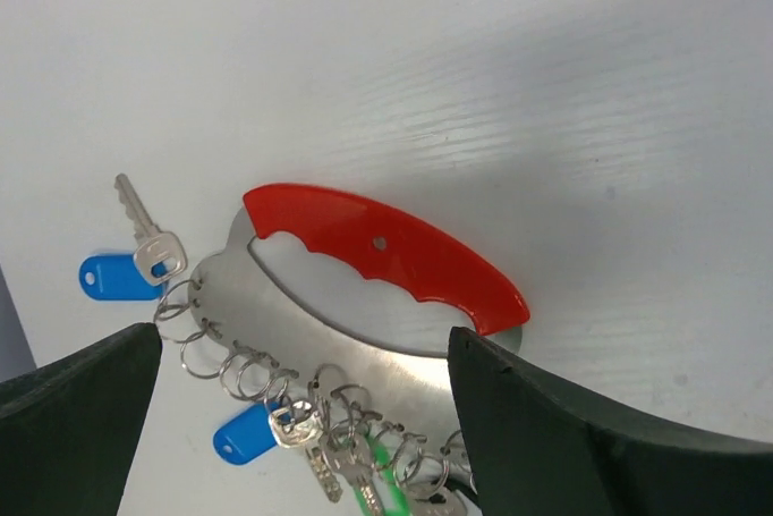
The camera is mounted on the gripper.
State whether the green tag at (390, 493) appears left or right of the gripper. Right
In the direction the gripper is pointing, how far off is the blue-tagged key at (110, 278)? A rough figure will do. 7 cm
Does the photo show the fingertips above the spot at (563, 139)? No
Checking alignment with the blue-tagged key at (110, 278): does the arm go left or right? Left
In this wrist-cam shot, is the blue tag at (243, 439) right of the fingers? No
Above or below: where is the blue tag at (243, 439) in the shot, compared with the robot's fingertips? Below
